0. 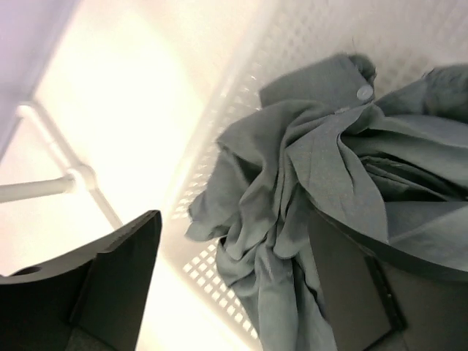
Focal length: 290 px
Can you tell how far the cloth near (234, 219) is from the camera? ~0.25 m
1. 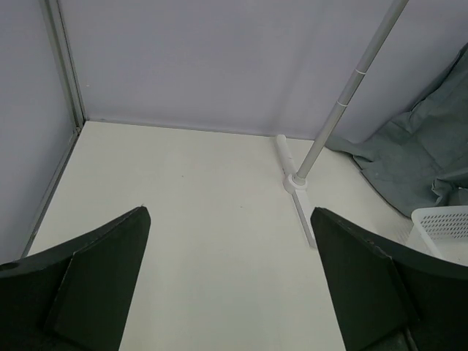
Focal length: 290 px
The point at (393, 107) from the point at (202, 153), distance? ~0.61 m
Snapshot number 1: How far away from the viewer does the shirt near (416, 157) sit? ~0.82 m
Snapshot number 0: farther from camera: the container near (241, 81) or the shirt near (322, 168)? The container
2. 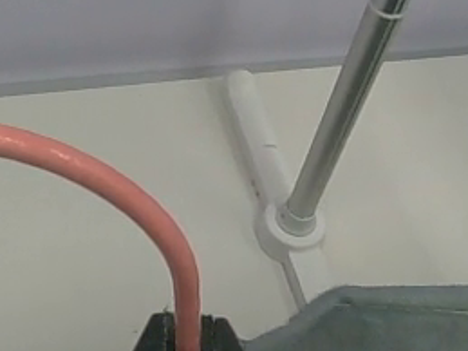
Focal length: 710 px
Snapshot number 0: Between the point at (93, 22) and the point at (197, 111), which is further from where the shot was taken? The point at (93, 22)
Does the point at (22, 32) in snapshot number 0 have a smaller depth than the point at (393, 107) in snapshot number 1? Yep
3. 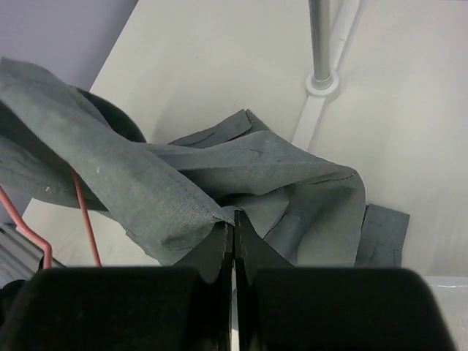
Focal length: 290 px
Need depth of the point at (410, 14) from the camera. ~0.49 m
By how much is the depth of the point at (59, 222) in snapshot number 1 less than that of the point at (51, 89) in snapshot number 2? 0.17 m
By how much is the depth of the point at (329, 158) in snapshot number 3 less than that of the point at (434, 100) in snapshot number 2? 0.30 m
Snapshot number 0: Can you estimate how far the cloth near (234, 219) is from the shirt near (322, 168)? ~0.09 m
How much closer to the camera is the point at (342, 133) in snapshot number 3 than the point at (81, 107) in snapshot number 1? 0.29 m
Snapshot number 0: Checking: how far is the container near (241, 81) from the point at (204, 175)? ~0.11 m
